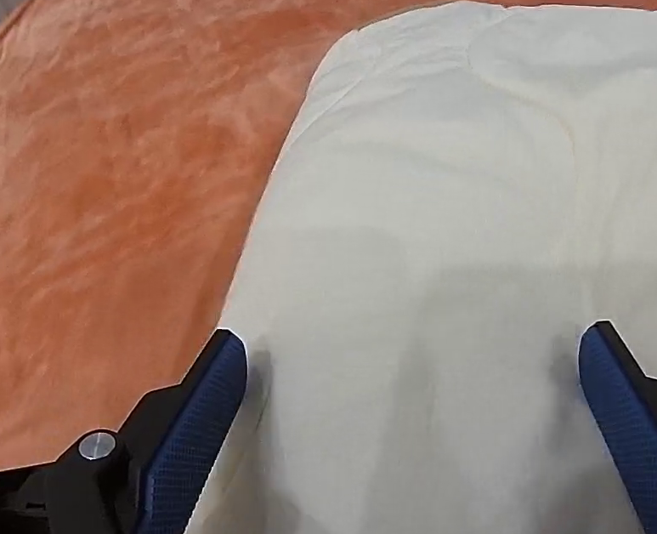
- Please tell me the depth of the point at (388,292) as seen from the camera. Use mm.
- 130 millimeters
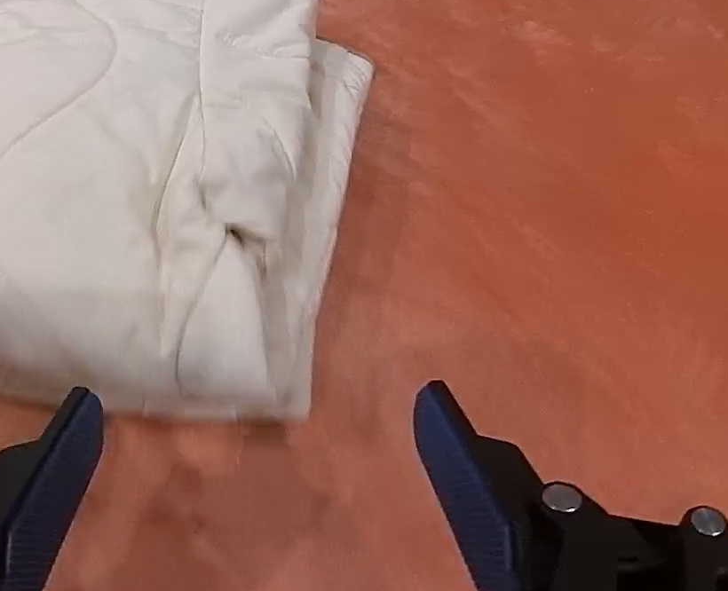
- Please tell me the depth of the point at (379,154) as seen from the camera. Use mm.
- 309 millimeters
